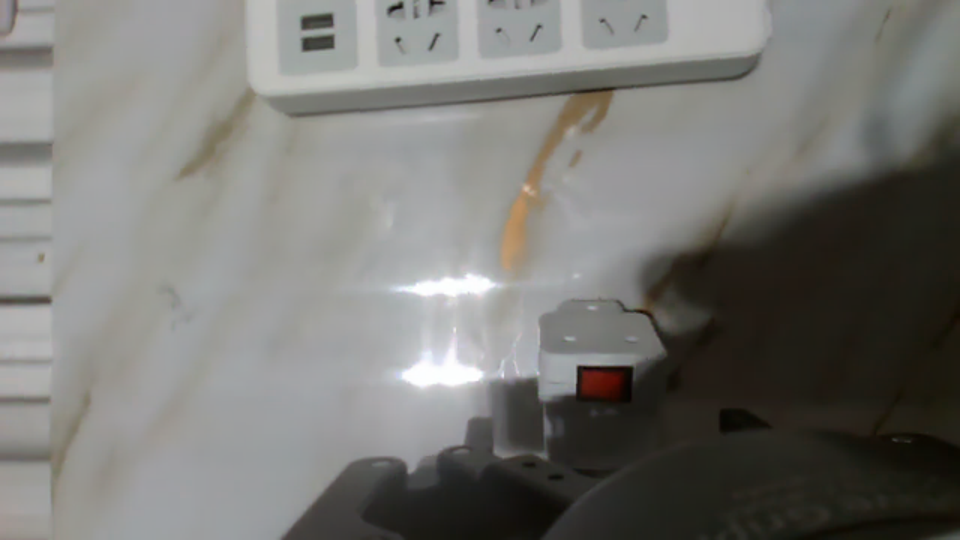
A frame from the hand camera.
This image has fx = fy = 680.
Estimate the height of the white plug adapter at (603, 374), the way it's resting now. approximately 7.6 cm
